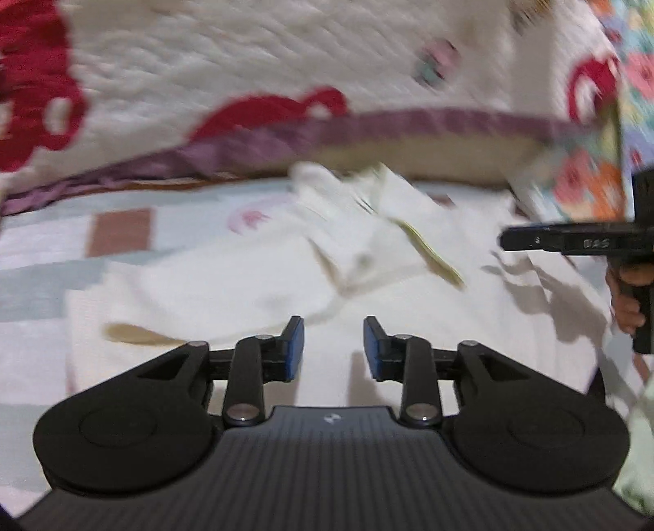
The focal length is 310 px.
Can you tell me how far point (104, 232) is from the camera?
23.3 cm

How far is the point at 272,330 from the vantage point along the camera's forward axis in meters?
0.20

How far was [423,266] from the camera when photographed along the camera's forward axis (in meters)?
0.28

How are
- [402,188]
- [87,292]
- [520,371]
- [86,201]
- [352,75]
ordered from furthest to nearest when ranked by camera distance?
[402,188] > [352,75] > [86,201] > [87,292] > [520,371]

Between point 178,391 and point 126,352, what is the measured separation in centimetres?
12.9

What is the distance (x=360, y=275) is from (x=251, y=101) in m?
0.22

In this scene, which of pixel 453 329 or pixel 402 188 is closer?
pixel 453 329

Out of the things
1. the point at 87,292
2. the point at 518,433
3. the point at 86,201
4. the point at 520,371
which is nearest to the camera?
the point at 518,433

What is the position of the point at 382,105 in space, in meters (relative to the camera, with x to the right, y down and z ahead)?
(0.065, -0.187, 0.355)

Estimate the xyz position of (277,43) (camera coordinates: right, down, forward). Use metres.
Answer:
(-0.055, -0.216, 0.261)

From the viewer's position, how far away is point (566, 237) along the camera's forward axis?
20.5 cm

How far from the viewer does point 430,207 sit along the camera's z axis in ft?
1.19

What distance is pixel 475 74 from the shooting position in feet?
1.18

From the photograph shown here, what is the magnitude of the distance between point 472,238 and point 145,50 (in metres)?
0.42

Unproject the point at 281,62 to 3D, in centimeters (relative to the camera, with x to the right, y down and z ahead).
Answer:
(-5.2, -20.1, 27.7)

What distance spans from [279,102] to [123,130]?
17.6cm

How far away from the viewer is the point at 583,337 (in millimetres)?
263

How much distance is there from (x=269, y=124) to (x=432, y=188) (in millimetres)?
276

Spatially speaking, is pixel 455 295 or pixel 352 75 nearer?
pixel 455 295

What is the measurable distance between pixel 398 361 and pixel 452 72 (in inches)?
16.00

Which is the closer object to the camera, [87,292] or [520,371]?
[520,371]

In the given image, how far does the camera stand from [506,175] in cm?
55.9

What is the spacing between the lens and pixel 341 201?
11.94 inches
